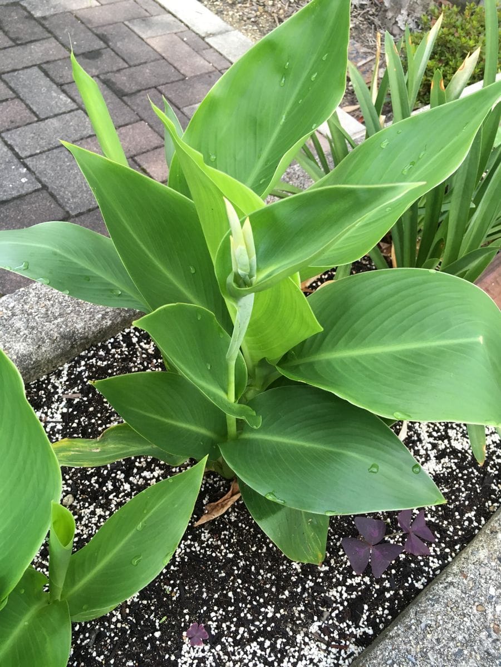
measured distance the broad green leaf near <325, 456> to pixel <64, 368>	48 cm
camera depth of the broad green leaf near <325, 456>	93 cm
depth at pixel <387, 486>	88 cm
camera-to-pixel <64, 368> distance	123 cm
